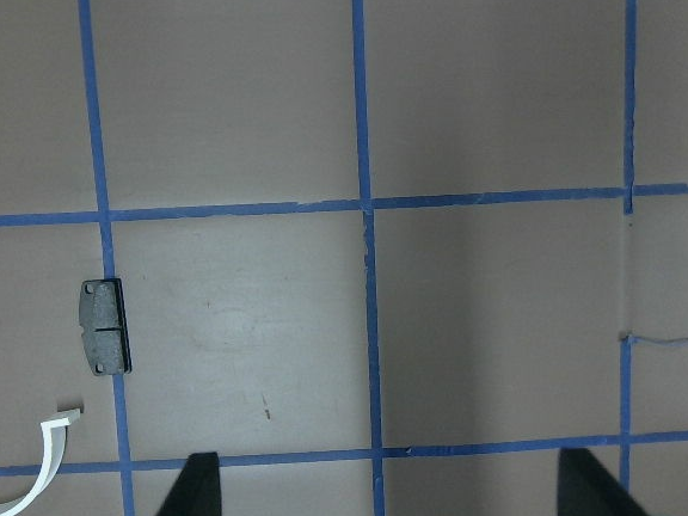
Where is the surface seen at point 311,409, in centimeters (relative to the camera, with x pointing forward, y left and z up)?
(52.6, 3.1, -14.4)

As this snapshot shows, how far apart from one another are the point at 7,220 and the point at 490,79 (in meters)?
0.455

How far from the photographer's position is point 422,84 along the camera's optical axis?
0.500 meters

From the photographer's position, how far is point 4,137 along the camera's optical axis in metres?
0.495

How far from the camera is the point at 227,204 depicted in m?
0.506

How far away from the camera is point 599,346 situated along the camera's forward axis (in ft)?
1.729

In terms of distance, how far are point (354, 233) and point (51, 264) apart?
279mm

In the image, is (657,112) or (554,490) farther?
(554,490)

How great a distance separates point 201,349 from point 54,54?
294 mm

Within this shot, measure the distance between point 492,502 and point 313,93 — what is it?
425mm

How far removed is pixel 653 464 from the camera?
1.772 ft

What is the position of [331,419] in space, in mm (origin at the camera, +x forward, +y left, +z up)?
(528, 12, -155)

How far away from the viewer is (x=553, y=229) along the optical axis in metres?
0.515

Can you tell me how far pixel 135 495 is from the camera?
531 mm

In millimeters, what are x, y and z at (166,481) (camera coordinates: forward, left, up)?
(530, 171, -216)

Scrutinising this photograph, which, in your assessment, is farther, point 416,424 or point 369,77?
point 416,424

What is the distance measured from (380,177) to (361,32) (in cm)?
12.8

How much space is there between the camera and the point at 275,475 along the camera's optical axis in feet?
1.744

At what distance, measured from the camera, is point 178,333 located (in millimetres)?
516

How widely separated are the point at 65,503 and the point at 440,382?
0.379 metres
